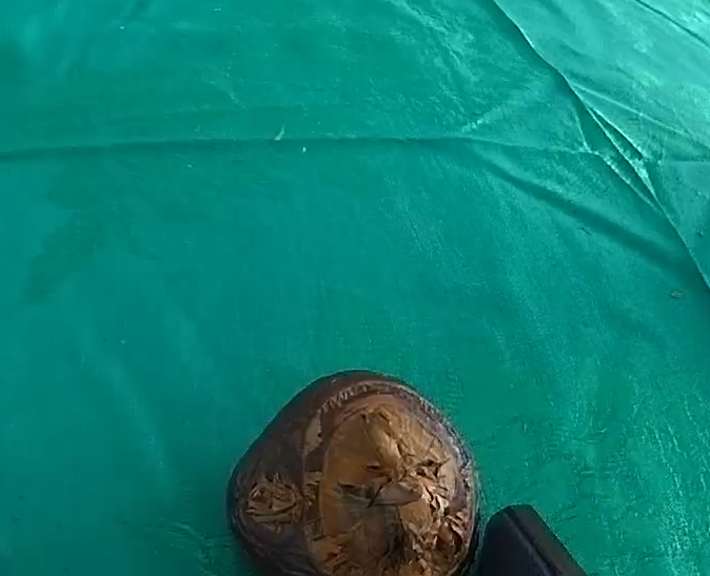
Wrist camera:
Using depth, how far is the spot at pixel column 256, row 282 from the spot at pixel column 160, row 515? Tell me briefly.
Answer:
5.8 cm or so.
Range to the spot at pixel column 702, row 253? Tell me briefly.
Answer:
The depth is 18.7 cm.
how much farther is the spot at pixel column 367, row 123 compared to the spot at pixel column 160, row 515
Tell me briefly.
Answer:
8.5 cm farther.
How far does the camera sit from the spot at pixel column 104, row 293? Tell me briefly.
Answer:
Somewhere near 13.6 cm.
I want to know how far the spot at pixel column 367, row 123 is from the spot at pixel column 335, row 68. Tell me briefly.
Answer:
Looks like 3.1 cm.
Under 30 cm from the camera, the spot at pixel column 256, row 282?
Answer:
Yep.
